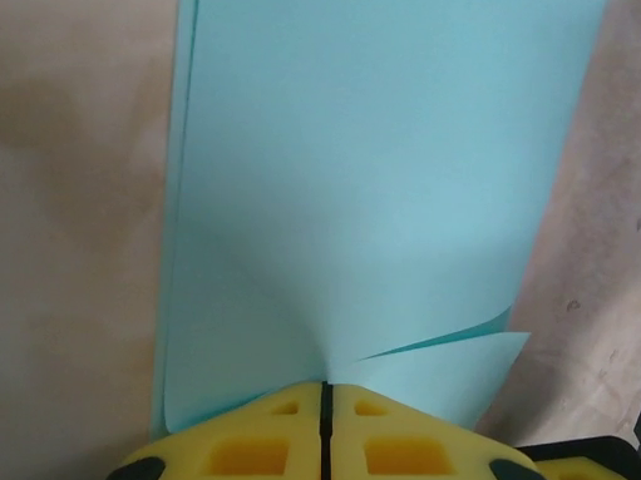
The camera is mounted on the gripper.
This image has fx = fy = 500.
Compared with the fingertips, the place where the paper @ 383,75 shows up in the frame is higher.
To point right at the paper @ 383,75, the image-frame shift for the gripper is up.
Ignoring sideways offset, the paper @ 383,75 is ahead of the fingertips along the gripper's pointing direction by 1.4 centimetres.
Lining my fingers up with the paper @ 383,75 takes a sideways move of 0.9 centimetres to the right.
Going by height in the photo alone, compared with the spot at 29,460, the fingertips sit higher.
